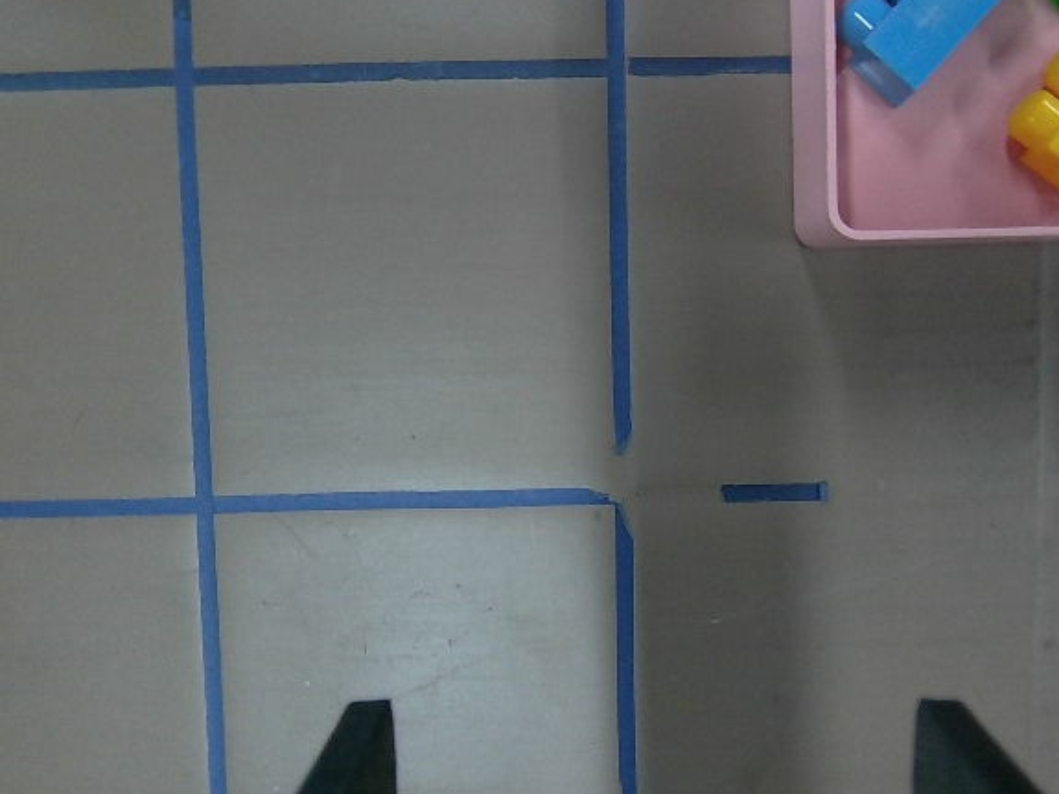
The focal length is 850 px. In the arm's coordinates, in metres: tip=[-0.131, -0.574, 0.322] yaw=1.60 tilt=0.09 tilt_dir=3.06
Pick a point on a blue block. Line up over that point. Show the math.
Blue block: pixel (930, 17)
Spot straight below the gripper: (615, 496)
Gap right in the image: about 0.166 m
Gap up in the image: about 0.247 m
Image right, in the arm's axes = (cos(yaw), sin(yaw)) = (cos(1.60), sin(1.60)) = (-0.029, 1.000)
Image up, in the arm's axes = (-sin(yaw), cos(yaw)) = (-1.000, -0.029)
Move = gap right * image right + gap up * image up = 0.166 * (-0.029, 1.000) + 0.247 * (-1.000, -0.029) = (-0.252, 0.159) m
New position = tip + move = (-0.131, -0.574) + (-0.252, 0.159) = (-0.383, -0.415) m
Distance to move = sqrt((-0.252)^2 + 0.159^2) = 0.298 m
Lined up before the move (within 0.02 m)? 0.298 >= 0.02, so no
